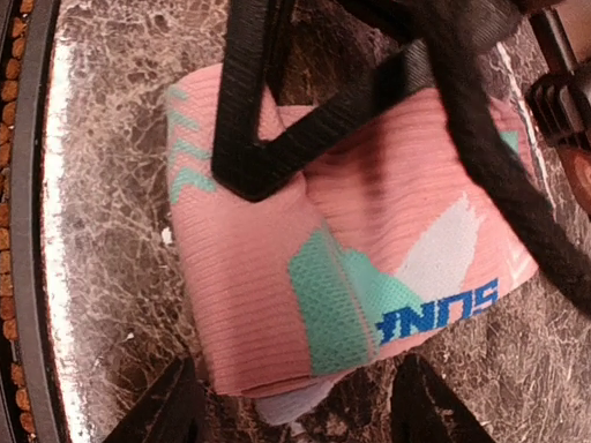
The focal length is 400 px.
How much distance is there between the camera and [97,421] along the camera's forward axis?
107mm

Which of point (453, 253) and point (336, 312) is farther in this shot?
point (453, 253)

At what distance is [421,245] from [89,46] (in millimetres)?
130

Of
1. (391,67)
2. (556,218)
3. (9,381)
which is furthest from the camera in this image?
(556,218)

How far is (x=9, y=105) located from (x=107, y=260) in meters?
0.067

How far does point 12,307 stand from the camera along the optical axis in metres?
0.105

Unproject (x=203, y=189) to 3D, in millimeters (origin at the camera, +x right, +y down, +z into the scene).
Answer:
(-24, -8, 100)

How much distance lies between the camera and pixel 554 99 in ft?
0.290

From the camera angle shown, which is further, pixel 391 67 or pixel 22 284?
pixel 22 284

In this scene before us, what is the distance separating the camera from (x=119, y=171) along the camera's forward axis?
0.381 feet

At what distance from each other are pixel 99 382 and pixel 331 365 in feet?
0.249

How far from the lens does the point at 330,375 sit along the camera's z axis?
0.091m

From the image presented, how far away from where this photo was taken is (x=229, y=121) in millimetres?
93

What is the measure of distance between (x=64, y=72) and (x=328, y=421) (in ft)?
0.511

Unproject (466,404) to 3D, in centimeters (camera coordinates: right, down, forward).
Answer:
(7.9, 8.4, 15.7)

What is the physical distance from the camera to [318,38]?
0.143 m

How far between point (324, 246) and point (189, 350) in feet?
0.189

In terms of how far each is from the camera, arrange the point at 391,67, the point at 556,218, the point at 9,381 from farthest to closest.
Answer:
the point at 556,218, the point at 9,381, the point at 391,67

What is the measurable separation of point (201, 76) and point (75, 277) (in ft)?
0.234

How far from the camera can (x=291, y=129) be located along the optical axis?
0.299ft

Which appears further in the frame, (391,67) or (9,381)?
(9,381)

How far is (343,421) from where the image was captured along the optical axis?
136 mm

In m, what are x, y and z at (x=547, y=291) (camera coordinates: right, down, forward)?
(0.135, 0.036, 0.180)
